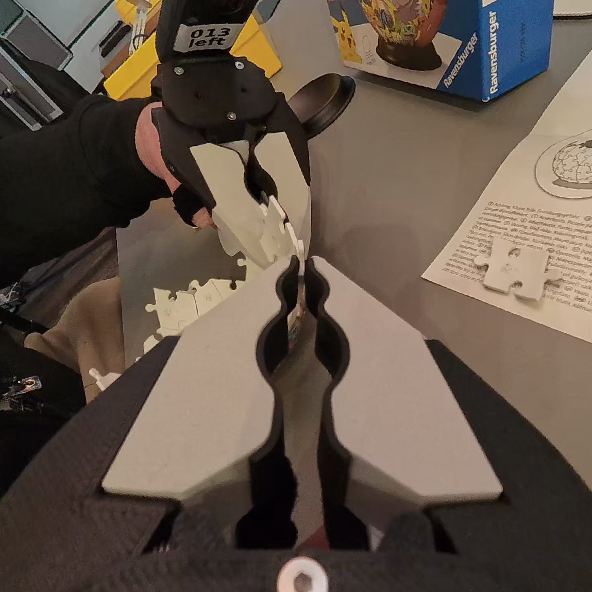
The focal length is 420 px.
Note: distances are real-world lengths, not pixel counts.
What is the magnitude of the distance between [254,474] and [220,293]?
0.632 ft

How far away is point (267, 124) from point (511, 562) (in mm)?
265

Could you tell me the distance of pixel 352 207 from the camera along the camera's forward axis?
0.964ft

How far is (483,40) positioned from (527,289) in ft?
0.475

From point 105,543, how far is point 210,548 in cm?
1.5

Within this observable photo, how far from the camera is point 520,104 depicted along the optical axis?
25.0 centimetres

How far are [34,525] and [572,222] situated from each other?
220 mm

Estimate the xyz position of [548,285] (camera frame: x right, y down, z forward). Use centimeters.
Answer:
(11.2, -0.4, 18.1)

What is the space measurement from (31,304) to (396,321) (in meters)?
3.623

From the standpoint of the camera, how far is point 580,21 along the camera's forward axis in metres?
0.259

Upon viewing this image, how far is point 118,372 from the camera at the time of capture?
0.387m

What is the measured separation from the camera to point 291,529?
0.190 metres

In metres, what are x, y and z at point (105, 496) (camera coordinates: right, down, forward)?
(-0.029, 0.031, 0.063)

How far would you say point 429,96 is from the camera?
311mm

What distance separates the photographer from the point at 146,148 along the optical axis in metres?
0.310

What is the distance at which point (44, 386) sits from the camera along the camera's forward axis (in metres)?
0.350

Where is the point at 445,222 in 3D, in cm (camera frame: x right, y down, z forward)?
(8.6, -4.2, 23.6)

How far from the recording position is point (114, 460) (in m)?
0.068
